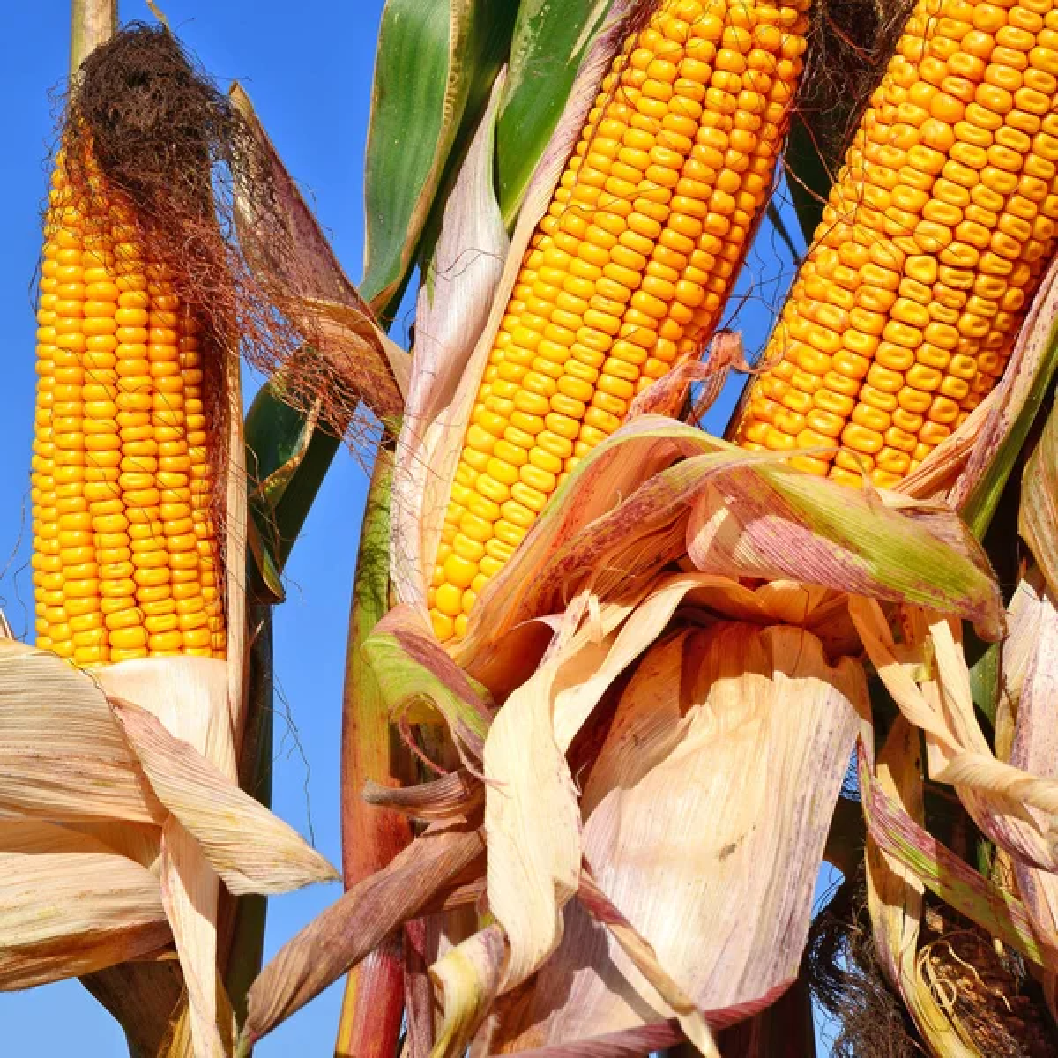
The estimated depth of the point at (928, 320) from the camera is 60.7 centimetres.
For the papery husk near (723, 533) versus the corn cob near (117, 447), the deeper object is the corn cob.
The distance from the camera to the point at (357, 840) is 65.1 centimetres.
The camera sees the point at (658, 286) at a depth of 62.0 centimetres.
The scene depth at the point at (342, 378) is 68.2 centimetres.
